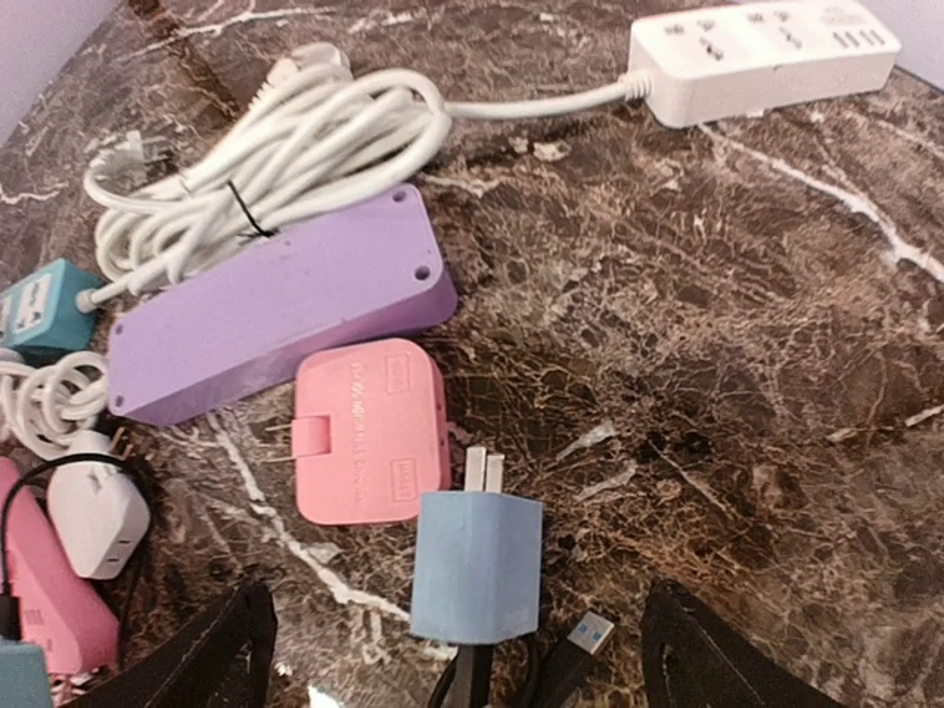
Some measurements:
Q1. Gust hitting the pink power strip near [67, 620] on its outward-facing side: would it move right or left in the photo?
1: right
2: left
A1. 1

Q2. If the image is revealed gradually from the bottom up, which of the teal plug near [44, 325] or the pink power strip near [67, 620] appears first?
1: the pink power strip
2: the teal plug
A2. 1

